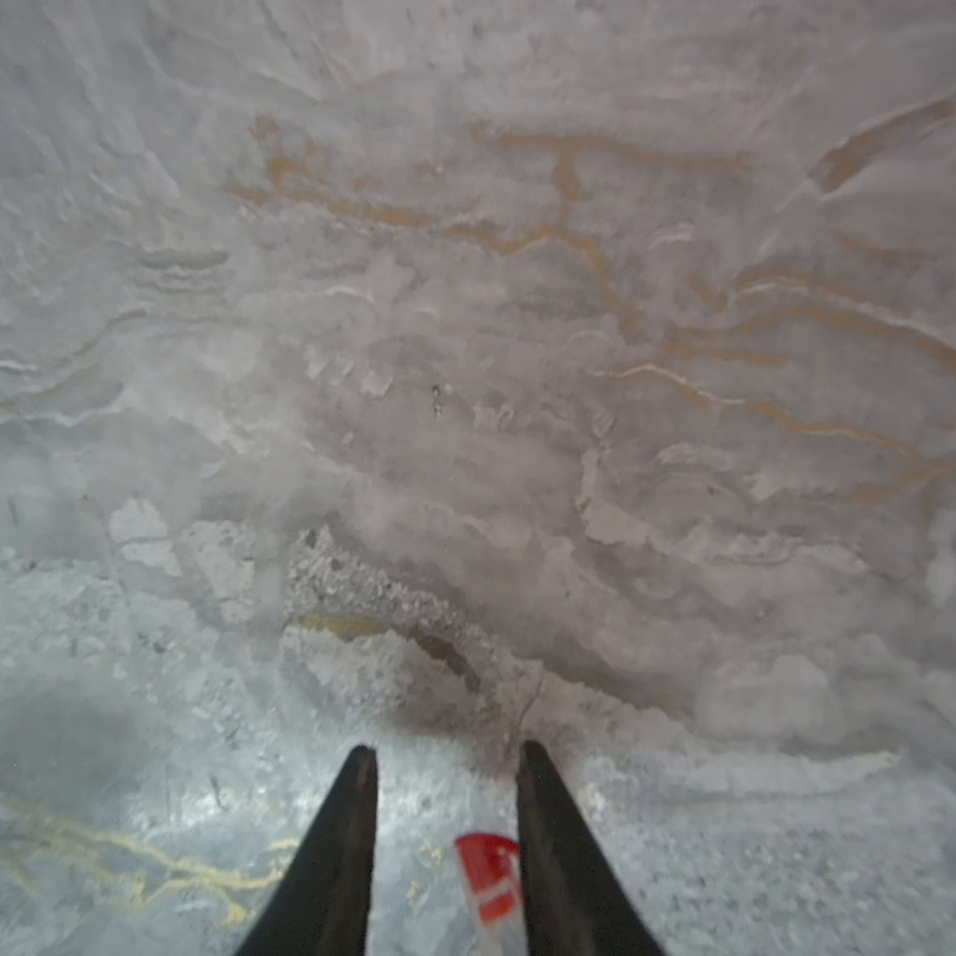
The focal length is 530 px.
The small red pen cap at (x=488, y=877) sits 2.8 centimetres from the gripper's fingertips.
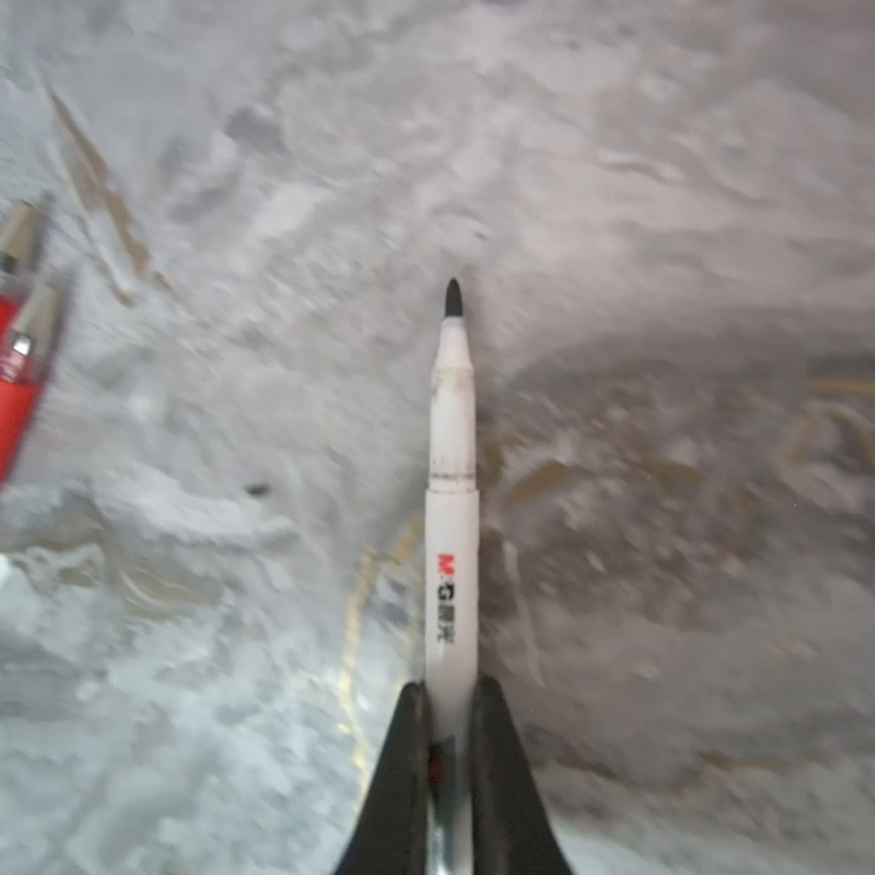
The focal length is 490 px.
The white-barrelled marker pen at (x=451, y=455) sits 4.8 centimetres from the gripper's fingertips.
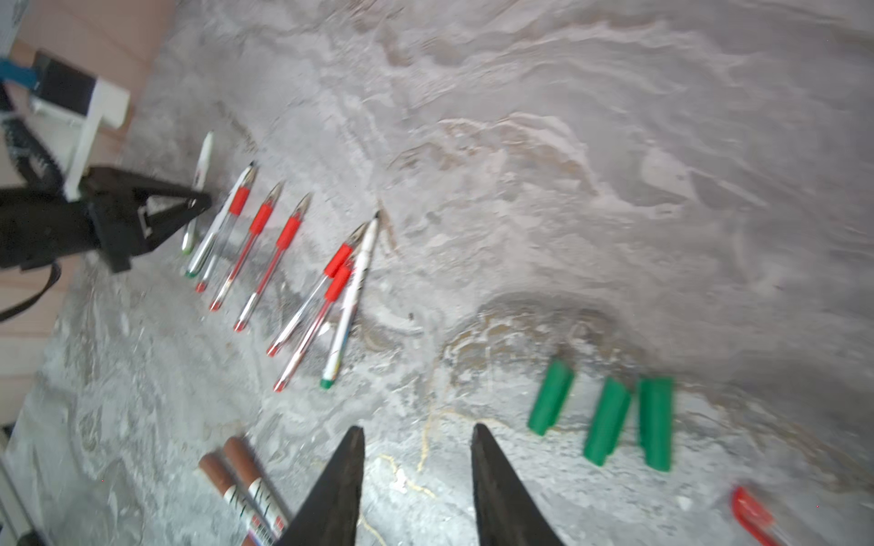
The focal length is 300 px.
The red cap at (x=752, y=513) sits 16.5 centimetres from the gripper's fingertips.
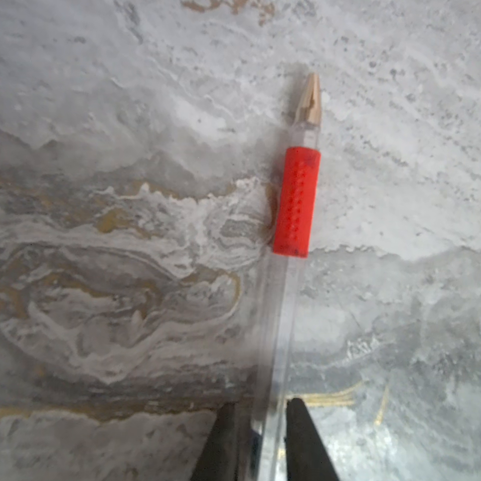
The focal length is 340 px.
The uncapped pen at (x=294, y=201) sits 5.7 centimetres from the gripper's fingertips.
